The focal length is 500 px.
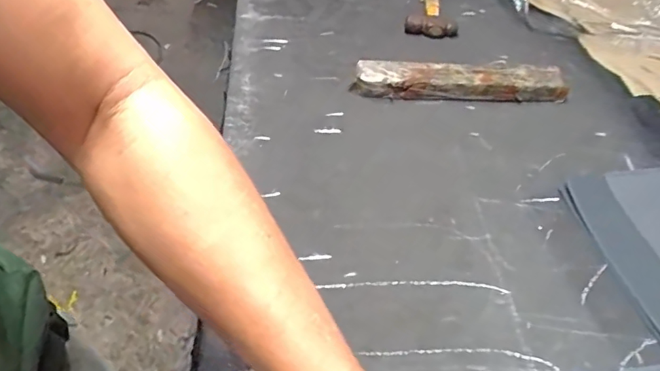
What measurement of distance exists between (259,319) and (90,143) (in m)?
0.133

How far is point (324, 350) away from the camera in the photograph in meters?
0.250

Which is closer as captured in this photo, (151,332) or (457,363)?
(457,363)

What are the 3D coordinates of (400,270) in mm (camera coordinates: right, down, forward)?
(64, 77, 454)

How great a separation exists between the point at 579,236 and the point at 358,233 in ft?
0.732

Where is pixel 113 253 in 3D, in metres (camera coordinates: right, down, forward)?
(-0.628, 0.198, 1.455)

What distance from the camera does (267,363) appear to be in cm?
25.0

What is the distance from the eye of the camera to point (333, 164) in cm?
54.9

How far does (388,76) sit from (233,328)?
1.396 ft

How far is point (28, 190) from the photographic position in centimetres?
163.3

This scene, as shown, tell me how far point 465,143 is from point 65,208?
142.3cm

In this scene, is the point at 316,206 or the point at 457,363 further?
the point at 316,206

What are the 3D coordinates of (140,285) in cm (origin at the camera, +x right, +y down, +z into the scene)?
(-52.5, 27.6, 139.0)

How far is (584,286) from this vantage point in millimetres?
456

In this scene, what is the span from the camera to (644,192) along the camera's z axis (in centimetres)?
52.8

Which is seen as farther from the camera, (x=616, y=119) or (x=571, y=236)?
(x=616, y=119)

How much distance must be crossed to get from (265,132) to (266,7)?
0.914ft

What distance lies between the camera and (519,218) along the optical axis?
0.511 metres

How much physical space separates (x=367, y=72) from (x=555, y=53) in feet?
0.952

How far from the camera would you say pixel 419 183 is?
21.40 inches

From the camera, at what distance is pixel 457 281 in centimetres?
45.1

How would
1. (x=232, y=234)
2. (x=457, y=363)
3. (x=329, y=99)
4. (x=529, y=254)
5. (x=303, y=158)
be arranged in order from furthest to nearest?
(x=329, y=99) > (x=303, y=158) > (x=529, y=254) > (x=457, y=363) > (x=232, y=234)

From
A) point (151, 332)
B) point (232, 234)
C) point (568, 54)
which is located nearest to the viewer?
point (232, 234)
